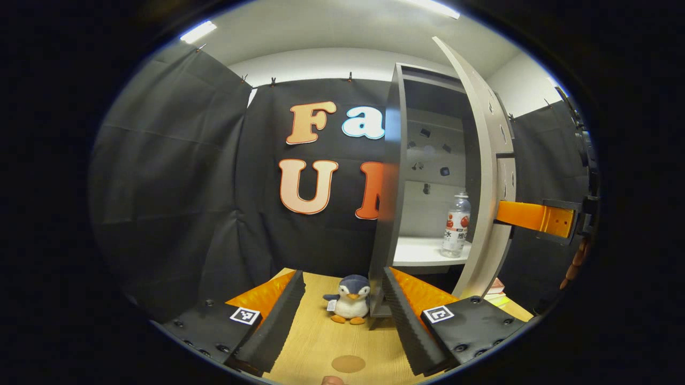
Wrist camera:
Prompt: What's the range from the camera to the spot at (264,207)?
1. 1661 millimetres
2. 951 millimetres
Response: 2

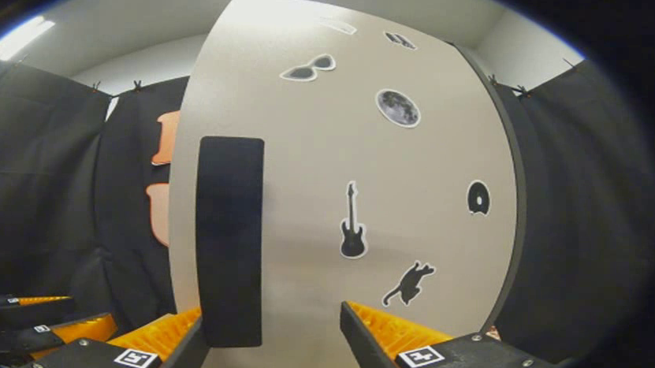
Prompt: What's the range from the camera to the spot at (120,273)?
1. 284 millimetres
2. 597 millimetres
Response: 2

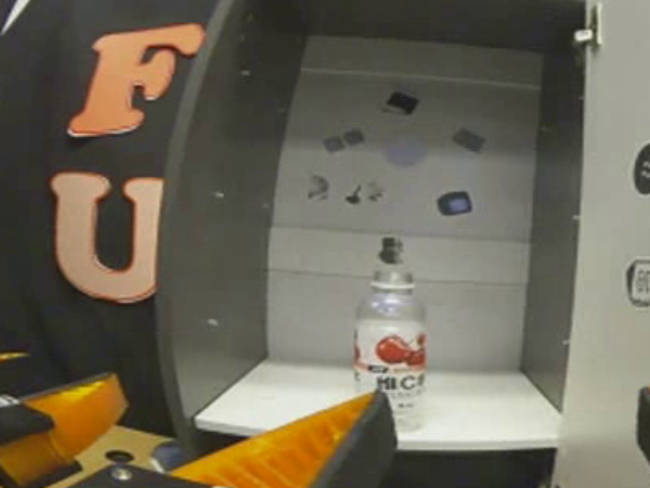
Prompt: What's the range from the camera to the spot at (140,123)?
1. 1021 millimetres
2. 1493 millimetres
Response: 1

